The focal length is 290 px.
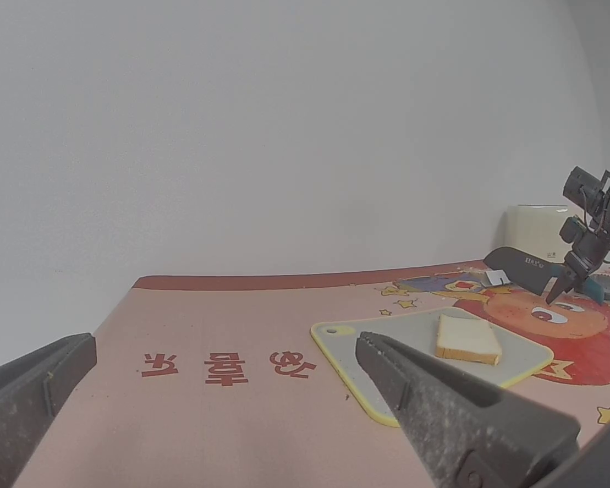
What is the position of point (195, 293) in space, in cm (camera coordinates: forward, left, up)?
(49.0, 19.0, -9.3)

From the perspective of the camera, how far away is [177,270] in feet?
1.899

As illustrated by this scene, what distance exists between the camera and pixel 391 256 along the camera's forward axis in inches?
29.29

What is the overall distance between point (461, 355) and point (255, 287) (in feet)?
1.198

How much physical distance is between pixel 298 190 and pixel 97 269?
48.2 cm

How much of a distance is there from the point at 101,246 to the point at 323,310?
468 mm

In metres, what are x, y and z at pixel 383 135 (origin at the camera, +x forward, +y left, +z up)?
(0.692, -0.203, 0.256)

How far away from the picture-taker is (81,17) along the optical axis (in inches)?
15.51

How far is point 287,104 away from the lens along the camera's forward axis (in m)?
0.603

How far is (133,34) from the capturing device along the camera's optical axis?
450 mm

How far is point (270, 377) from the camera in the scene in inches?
11.02

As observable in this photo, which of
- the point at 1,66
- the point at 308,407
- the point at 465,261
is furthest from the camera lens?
the point at 465,261

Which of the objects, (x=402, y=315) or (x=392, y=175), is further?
(x=392, y=175)

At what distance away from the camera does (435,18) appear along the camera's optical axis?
2.241ft

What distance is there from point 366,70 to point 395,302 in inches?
21.06

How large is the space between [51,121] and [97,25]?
258mm

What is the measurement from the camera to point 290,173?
63.0cm

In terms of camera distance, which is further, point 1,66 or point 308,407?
point 1,66

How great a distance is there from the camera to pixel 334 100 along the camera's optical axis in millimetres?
638

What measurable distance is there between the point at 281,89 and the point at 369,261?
45.2cm

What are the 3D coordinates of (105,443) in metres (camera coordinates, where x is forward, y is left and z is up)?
(0.153, 0.127, -0.151)

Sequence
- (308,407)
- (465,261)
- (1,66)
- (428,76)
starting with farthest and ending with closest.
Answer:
(465,261) → (428,76) → (1,66) → (308,407)

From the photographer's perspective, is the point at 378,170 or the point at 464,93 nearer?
the point at 378,170
